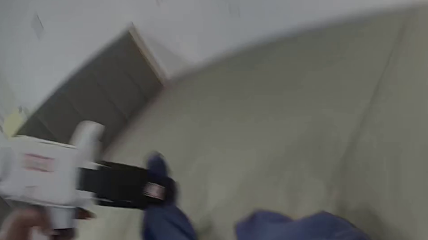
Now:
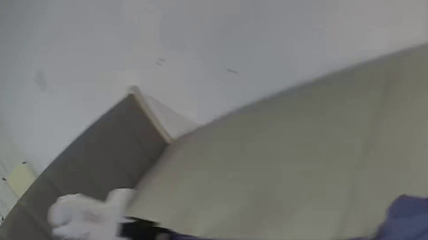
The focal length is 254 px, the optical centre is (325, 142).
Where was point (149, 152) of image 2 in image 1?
[143, 91]
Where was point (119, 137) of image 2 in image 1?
[112, 77]
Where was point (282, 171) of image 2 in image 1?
[277, 116]
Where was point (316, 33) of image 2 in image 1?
out of view
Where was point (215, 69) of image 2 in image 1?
[216, 8]
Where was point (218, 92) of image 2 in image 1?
[217, 32]
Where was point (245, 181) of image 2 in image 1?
[236, 125]
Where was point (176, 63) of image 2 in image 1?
[176, 1]
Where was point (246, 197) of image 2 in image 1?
[235, 142]
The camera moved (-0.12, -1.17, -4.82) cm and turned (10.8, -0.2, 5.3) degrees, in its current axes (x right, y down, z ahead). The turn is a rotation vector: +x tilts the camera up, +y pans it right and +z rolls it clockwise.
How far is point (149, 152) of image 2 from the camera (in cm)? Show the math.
In image 1: (143, 91)
Lens distortion: too large to triangulate
Estimated depth ≈ 110.2 cm
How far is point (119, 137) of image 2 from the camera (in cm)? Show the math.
In image 1: (112, 77)
Lens distortion: too large to triangulate
Estimated depth ≈ 95.1 cm
